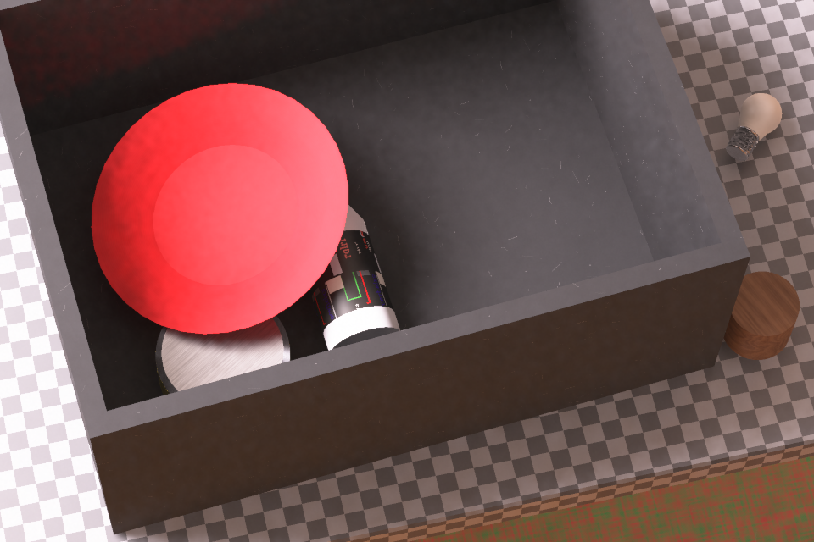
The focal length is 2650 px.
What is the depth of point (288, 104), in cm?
170.1
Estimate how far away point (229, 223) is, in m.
1.698
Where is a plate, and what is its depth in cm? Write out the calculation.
Position in the image: (220, 208)
Opposite edges: (119, 296), (319, 121)
Size in pixels = √((319 − 119)² + (296 − 121)²) = 266 px
True size ≈ 16.9 cm
Distance from the camera = focal length × true size / size in pixels = 2650 × 16.9 / 266 = 168.4 cm
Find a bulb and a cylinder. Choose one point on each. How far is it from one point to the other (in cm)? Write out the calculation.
Bulb: at (754, 124), depth ≈ 176.1 cm
Cylinder: at (762, 316), depth ≈ 168.5 cm
Difference across the image ≈ 12.6 cm
Depth difference = 176.1 − 168.5 = 7.6 cm
Total distance = √(difference across the image² + depth difference²) = √(12.6² + 7.6²) = 14.7 cm
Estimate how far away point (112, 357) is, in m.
1.704
